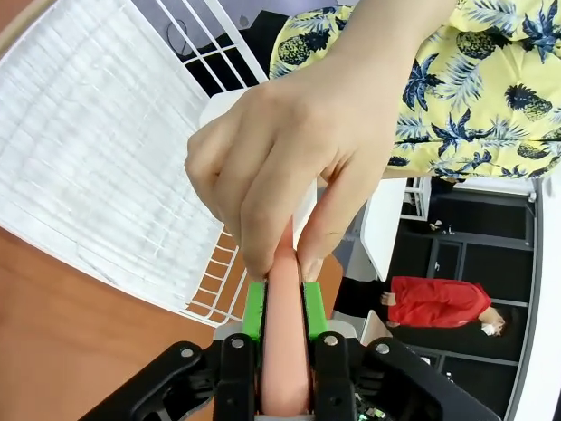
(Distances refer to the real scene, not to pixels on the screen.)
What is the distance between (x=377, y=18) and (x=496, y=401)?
483.4 cm

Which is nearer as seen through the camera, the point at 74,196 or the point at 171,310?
the point at 74,196

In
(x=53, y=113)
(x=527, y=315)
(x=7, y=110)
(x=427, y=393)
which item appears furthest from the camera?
(x=527, y=315)

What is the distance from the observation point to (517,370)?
10.463 feet

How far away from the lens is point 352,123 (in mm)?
164

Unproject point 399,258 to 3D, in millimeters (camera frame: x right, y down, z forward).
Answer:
(1971, 791, 5160)

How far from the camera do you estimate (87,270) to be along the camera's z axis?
34.7 centimetres

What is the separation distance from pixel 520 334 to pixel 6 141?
5.12 m

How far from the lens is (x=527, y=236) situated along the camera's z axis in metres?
4.14

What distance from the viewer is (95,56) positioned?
0.33 metres

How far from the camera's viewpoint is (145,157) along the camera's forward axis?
0.42m

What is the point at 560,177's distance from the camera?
13.188 feet

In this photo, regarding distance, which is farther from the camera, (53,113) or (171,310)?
(171,310)

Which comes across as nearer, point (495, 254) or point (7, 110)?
point (7, 110)

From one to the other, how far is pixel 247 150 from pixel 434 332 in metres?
4.86

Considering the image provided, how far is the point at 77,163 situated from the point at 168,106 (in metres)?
0.17

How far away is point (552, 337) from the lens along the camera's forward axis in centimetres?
299.6

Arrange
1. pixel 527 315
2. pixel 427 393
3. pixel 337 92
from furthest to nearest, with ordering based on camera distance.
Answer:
pixel 527 315, pixel 337 92, pixel 427 393

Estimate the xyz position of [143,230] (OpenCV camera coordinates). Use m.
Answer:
(-0.191, 0.027, 0.430)

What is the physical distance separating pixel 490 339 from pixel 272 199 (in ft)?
16.07

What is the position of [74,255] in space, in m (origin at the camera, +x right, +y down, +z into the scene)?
(-0.249, 0.054, 0.340)

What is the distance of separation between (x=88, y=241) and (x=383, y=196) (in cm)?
121.1

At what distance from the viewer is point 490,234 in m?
4.53
